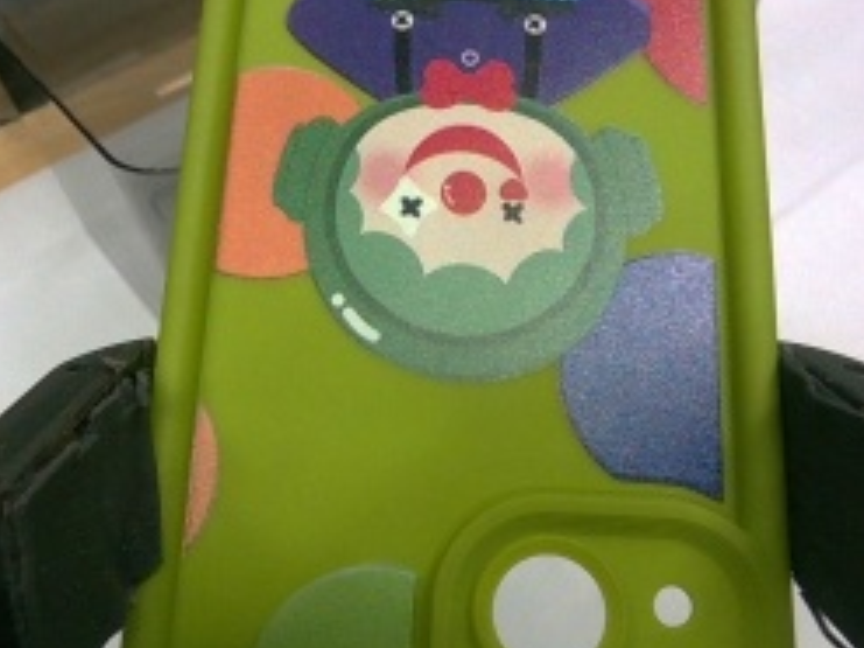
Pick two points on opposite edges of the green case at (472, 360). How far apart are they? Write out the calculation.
Physical size ≈ 6.9 cm
Opposite edges: (159, 360), (774, 360)
Size in the image = 774 − 159 = 615 px
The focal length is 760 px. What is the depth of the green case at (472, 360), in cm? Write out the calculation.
Depth = focal length × physical size / size in the image = 760 × 6.9 / 615 = 8.5 cm
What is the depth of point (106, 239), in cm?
26.2
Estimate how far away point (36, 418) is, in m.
0.07
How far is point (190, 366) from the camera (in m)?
0.09
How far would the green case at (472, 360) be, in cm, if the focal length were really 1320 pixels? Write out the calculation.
Depth = focal length × physical size / size in the image = 1320 × 6.9 / 615 = 14.8 cm
